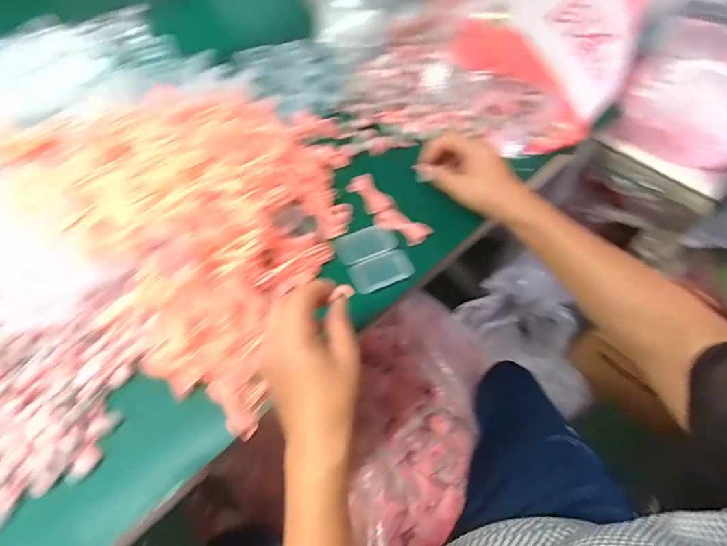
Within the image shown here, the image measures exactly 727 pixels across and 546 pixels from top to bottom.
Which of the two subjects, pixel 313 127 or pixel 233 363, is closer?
pixel 233 363

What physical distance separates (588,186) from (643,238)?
0.421 feet

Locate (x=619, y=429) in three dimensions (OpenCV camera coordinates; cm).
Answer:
(60.7, 37.0, 98.6)

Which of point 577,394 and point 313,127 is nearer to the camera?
point 313,127

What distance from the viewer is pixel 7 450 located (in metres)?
0.34

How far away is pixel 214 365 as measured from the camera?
0.37 metres

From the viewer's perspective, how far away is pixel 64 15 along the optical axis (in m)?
0.87

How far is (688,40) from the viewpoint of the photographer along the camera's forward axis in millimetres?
627

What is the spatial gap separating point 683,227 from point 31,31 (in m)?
1.09

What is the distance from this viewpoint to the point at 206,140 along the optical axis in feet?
1.43

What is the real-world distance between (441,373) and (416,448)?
0.17m

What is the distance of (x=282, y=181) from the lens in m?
0.47

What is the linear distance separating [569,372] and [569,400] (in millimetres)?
69

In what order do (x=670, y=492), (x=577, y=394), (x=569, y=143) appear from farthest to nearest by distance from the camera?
(x=577, y=394)
(x=670, y=492)
(x=569, y=143)

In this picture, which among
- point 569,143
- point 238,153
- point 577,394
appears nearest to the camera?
point 238,153

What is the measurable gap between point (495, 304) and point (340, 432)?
0.82m

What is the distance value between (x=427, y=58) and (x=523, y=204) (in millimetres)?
274

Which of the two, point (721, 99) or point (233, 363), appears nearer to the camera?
point (233, 363)

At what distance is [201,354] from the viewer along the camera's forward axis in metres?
0.37

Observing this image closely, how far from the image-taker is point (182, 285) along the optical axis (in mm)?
371

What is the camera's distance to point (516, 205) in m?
0.43

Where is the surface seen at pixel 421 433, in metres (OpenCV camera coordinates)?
(0.096, 0.268, 0.694)

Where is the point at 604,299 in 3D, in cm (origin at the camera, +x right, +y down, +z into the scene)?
(23.6, 2.6, 40.8)
